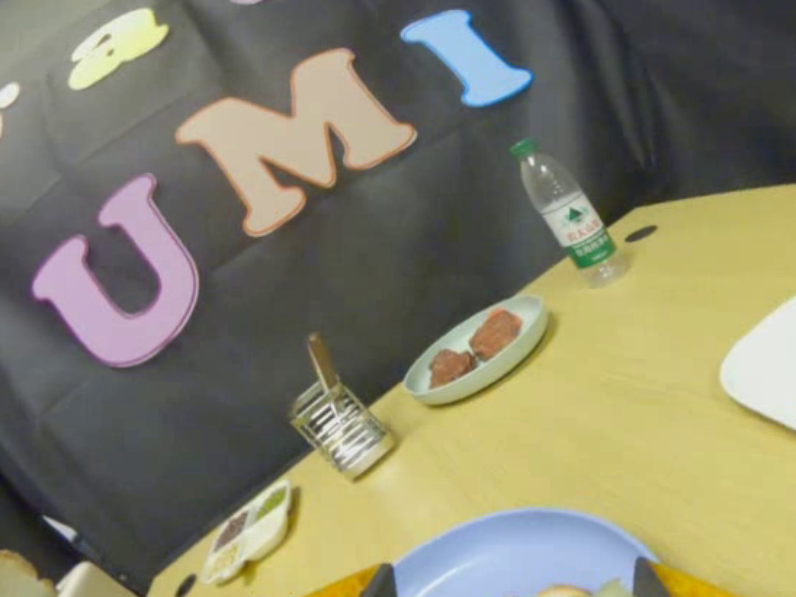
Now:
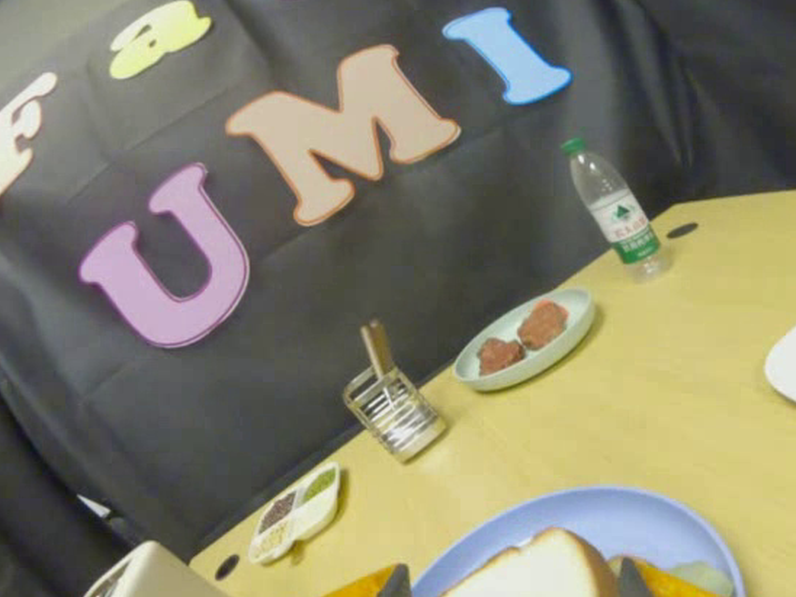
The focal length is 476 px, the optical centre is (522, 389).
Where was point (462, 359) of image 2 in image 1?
[413, 373]
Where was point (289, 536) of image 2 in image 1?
[241, 556]
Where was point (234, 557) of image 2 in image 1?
[192, 576]
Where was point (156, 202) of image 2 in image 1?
[105, 214]
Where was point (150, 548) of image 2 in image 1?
[83, 571]
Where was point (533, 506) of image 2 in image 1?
[482, 524]
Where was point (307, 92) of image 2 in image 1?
[259, 98]
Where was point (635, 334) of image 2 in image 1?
[588, 342]
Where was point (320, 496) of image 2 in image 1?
[270, 515]
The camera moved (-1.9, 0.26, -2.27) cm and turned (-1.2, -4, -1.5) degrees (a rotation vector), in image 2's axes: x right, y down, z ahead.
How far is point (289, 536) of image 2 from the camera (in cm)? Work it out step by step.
Same point in image 1: (241, 556)
Lens distortion: too large to triangulate
Depth by eye ≈ 48.9 cm
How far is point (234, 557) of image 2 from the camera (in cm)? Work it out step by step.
Same point in image 1: (192, 576)
Lens distortion: too large to triangulate
Depth by eye ≈ 56.6 cm
